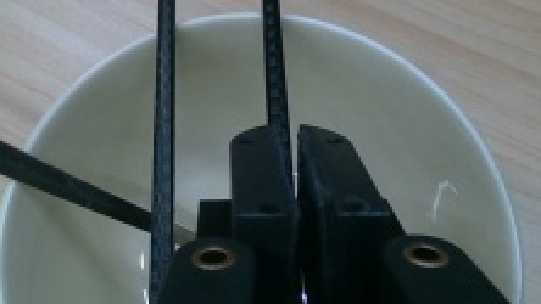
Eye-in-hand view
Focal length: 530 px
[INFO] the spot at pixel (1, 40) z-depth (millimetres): 226
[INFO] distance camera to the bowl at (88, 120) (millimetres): 142
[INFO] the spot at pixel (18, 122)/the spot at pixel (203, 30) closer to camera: spot at pixel (203, 30)
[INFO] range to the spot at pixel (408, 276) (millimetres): 67
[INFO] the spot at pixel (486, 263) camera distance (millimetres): 133
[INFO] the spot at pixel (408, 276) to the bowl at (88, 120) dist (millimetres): 103
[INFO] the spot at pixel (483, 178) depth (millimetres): 135
